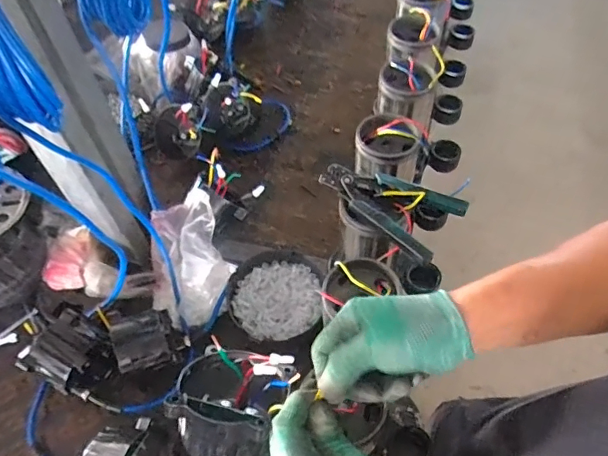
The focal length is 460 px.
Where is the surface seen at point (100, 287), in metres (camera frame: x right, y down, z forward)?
(-0.275, 0.086, 0.670)

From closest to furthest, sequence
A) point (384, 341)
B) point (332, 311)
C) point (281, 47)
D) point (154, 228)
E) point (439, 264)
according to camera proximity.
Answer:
point (384, 341) → point (332, 311) → point (154, 228) → point (281, 47) → point (439, 264)

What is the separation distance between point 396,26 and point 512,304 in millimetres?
612

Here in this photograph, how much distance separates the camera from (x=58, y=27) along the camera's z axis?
0.534 metres

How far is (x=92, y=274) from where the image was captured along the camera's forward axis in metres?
0.673

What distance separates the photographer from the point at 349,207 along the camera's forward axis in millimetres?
574

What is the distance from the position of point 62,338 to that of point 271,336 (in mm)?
261

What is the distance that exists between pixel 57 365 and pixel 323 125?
24.69 inches

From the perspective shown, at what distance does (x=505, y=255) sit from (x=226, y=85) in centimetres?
121.0

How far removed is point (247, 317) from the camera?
2.204ft

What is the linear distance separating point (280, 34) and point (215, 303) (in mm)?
704

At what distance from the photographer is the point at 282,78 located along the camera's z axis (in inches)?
41.47

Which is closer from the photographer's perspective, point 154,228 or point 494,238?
point 154,228

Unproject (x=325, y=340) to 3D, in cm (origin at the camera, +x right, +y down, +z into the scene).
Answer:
(1.9, 9.5, 37.8)

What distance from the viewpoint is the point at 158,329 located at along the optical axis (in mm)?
610

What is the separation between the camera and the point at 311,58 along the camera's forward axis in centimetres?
110.4

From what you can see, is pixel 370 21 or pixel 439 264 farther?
pixel 439 264

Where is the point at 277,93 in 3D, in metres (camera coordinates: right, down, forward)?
(-0.048, -0.271, 1.017)

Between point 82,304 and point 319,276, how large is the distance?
0.347 m

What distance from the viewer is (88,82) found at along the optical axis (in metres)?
0.584

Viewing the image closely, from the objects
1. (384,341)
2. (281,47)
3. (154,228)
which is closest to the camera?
(384,341)

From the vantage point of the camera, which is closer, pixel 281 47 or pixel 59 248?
pixel 59 248

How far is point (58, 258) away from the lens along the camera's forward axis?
27.17 inches
